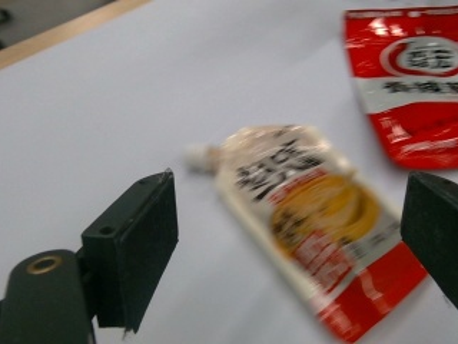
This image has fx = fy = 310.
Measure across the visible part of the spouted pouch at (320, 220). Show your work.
True span ≈ 15.9 cm
Edges: (243, 128), (393, 307)
Span in pixels = √((393 - 243)² + (307 - 128)²) = 234 px
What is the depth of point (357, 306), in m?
0.16
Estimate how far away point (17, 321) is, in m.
0.05
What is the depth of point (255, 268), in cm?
18.7
